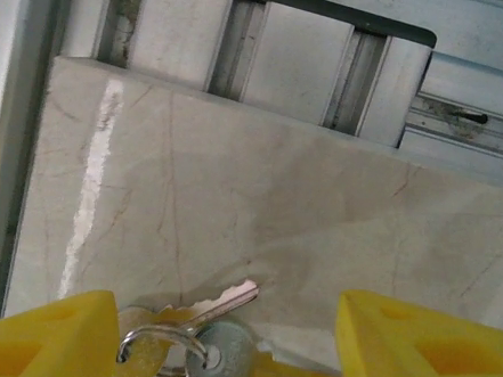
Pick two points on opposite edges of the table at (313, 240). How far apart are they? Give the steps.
True size ~ 5.2 cm
Opposite edges: (296, 352), (331, 133)
Size in pixels = sqrt((331 - 296)**2 + (352 - 133)**2) = 222 px
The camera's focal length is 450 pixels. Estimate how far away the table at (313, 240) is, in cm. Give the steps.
Distance from the camera = focal length * true size / size in pixels = 450 * 5.2 / 222 = 10.5 cm
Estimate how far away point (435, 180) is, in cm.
9.4
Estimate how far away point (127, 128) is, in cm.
9.9
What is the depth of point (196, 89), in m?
0.111
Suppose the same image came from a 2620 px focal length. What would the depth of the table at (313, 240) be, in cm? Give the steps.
Distance from the camera = focal length * true size / size in pixels = 2620 * 5.2 / 222 = 61.4 cm
